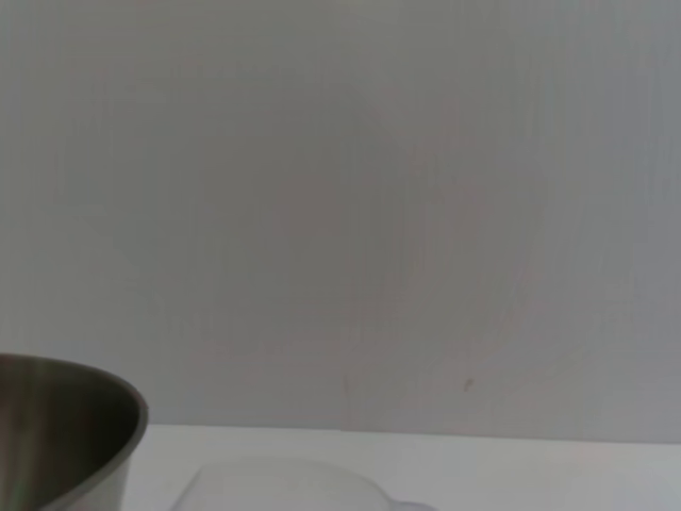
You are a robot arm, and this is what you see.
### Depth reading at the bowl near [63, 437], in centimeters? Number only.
23.1

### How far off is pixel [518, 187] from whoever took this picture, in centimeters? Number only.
39.8

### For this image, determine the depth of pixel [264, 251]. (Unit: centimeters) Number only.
40.5

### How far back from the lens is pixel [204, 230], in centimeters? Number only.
40.2

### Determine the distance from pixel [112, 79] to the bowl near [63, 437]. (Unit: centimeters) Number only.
22.9

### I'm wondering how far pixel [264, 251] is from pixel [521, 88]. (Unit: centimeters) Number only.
18.4

